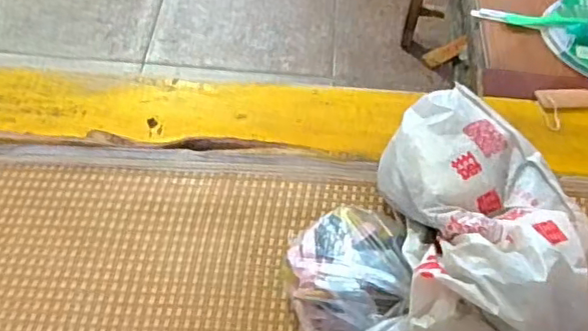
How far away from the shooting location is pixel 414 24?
1872 millimetres

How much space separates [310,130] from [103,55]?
1.230 metres

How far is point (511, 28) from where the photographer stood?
3.303ft

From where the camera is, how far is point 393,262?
671mm

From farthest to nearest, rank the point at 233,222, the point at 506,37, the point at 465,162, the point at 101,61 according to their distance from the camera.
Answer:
1. the point at 101,61
2. the point at 506,37
3. the point at 233,222
4. the point at 465,162

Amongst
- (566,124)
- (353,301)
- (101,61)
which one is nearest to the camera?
(353,301)

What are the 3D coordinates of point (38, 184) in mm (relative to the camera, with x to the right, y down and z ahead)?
(-356, 27, 817)

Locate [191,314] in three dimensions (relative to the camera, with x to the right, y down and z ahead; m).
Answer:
(-0.124, 0.181, 0.704)

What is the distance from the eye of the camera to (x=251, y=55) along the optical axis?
6.151ft

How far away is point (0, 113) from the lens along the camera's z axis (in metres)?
0.853

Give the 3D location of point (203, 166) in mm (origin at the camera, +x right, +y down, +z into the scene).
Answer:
(-126, 2, 820)

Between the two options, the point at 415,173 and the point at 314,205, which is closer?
the point at 415,173

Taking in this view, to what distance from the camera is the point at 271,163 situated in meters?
0.819

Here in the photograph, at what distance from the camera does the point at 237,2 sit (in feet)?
6.720

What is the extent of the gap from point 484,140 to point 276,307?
323 millimetres

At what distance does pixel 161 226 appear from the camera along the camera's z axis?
2.551 ft

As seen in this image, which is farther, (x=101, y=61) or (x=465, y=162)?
(x=101, y=61)

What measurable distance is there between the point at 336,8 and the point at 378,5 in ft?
0.507

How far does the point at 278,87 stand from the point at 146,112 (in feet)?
0.655

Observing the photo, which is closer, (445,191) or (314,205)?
(445,191)

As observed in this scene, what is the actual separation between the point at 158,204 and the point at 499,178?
0.442 meters

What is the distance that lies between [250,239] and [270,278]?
62 millimetres

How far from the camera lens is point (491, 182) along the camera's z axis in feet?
2.243
